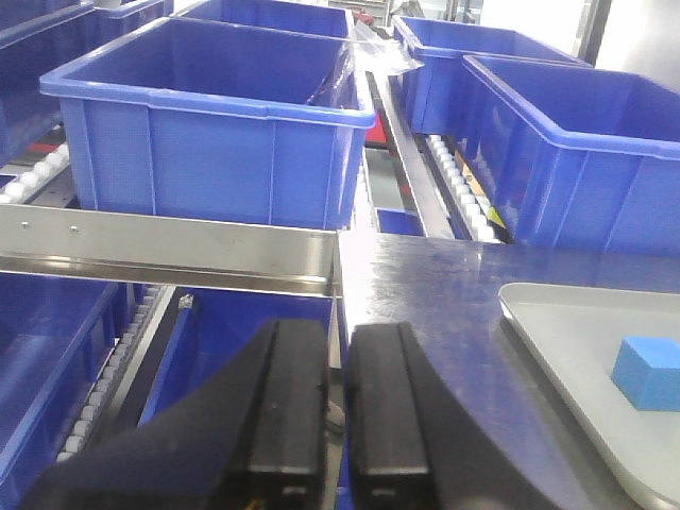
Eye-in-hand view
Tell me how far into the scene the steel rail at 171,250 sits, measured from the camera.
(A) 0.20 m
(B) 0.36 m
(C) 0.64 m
(C)

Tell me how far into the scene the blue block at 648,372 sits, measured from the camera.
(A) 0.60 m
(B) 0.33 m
(B)

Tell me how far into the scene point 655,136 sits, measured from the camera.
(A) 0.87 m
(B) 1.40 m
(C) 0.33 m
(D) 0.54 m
(A)

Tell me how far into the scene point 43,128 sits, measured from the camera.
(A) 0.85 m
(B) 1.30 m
(A)

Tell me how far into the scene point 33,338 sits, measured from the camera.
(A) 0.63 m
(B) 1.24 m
(B)

